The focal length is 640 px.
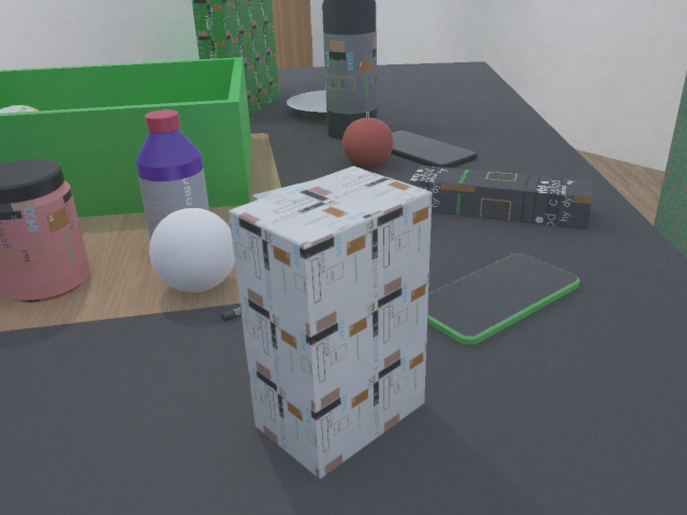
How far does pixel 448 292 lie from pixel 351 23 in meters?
0.486

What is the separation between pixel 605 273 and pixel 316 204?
0.346 metres

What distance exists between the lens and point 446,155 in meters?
0.855

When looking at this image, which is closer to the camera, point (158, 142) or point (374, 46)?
point (158, 142)

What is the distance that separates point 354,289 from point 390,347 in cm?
5.9

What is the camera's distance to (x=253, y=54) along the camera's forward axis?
1072 millimetres

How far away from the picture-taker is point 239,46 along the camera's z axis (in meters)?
1.018

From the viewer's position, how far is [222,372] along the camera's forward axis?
46.8cm

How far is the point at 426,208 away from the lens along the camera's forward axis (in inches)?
14.24

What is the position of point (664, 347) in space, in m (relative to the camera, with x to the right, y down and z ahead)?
(0.241, 0.067, 0.480)

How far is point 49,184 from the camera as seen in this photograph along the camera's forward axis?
0.533 m

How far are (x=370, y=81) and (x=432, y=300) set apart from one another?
1.598ft

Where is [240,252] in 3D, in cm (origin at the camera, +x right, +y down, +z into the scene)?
(-5.6, -0.3, 35.1)

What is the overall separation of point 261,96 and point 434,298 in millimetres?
701

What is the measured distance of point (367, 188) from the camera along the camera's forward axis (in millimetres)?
367

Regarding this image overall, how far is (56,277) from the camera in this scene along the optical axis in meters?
0.557

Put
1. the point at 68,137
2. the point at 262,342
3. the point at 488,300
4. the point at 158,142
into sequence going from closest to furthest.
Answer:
the point at 262,342, the point at 488,300, the point at 158,142, the point at 68,137

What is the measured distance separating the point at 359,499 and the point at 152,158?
370 millimetres

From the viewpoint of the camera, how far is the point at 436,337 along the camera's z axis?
499mm

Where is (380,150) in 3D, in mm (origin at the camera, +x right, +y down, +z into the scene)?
(47, -136, 814)

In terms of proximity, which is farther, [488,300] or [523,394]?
[488,300]

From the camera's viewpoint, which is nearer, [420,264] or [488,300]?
[420,264]

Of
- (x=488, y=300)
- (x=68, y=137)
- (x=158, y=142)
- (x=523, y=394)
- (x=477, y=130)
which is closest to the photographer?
(x=523, y=394)
